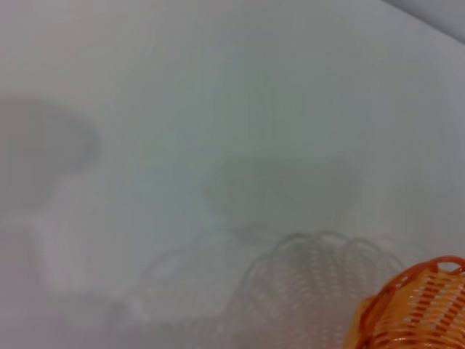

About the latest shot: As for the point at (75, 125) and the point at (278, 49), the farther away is the point at (278, 49).
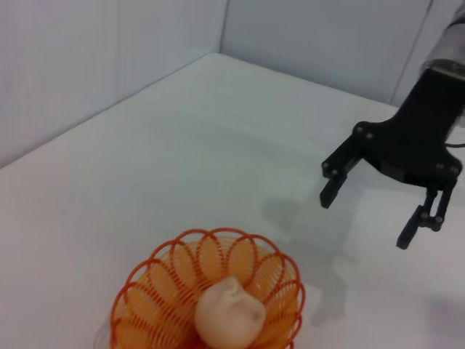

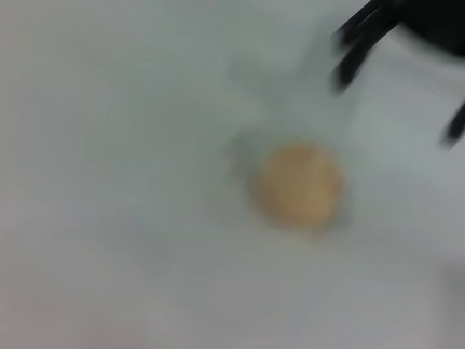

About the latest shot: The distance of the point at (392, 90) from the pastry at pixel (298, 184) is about 24.5 cm.
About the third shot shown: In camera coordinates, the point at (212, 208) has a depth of 44.2 cm.
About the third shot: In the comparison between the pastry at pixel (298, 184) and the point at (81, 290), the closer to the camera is the point at (81, 290).
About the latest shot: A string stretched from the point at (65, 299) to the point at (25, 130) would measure 13.7 cm.
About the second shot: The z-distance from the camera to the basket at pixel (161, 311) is 39.0 cm.
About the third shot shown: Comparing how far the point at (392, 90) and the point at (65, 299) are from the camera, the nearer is the point at (65, 299).
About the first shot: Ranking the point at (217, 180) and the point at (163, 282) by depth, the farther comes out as the point at (217, 180).
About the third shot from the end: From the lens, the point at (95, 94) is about 21.9 cm away.
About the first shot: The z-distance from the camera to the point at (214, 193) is 24.3 cm.
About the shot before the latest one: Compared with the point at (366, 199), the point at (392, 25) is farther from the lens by 24.6 cm.
